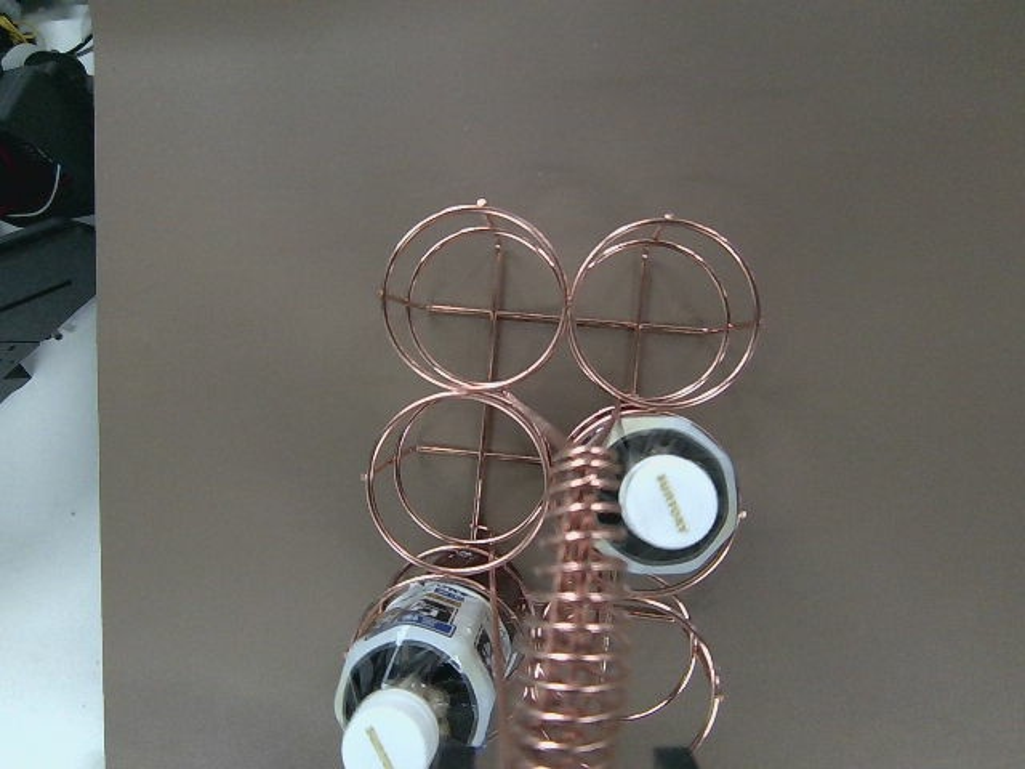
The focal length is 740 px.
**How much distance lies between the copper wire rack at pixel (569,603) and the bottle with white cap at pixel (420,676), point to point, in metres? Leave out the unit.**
0.071

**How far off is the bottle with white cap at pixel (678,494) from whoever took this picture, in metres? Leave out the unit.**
0.243

